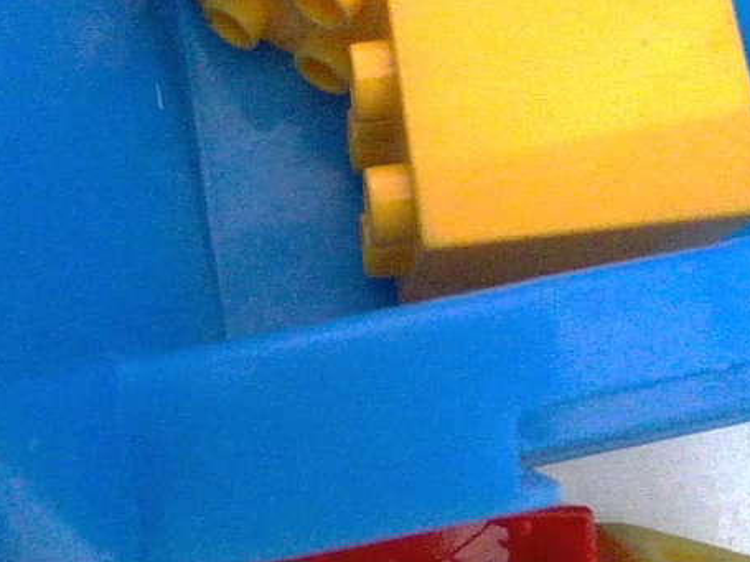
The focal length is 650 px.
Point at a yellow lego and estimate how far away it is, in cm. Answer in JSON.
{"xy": [554, 117], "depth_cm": 6.8}
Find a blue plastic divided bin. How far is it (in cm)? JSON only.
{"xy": [228, 379], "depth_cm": 4.7}
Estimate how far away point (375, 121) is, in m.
0.08
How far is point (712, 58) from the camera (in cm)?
6.9
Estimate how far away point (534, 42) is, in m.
0.07
